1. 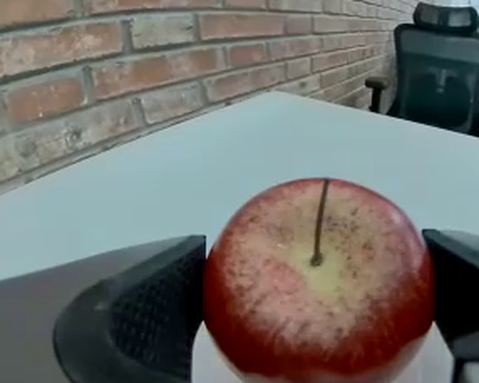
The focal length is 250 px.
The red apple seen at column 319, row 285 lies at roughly 7 centimetres from the camera.
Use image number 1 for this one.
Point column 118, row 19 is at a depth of 30 centimetres.
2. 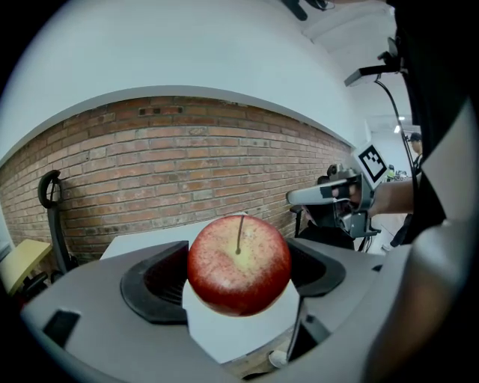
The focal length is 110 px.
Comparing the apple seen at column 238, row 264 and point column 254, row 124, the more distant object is point column 254, row 124.
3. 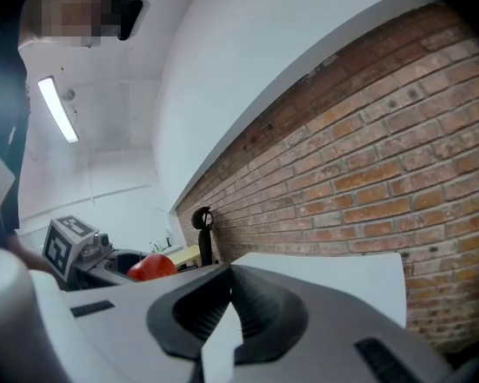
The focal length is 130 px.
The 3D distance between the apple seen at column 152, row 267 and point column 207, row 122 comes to 74 centimetres.
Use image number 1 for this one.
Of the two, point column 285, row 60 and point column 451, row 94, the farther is point column 451, row 94.
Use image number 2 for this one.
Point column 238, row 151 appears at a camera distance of 65 centimetres.
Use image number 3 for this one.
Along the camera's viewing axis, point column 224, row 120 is 58 centimetres out.
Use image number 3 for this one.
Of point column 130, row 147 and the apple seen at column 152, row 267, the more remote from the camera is point column 130, row 147.
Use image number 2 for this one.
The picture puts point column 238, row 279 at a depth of 6 centimetres.
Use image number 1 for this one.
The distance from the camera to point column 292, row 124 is 39 centimetres.
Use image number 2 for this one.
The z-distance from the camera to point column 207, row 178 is 60 centimetres.
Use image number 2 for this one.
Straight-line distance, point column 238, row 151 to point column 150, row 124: 49 centimetres.
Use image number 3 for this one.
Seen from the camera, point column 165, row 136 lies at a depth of 146 centimetres.
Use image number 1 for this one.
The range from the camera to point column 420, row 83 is 90 centimetres.
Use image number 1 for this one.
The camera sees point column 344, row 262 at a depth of 8 centimetres.
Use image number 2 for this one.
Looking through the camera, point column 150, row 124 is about 41 centimetres away.
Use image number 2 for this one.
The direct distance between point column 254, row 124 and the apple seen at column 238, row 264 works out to 76 centimetres.
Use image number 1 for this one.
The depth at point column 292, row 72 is 58 centimetres.
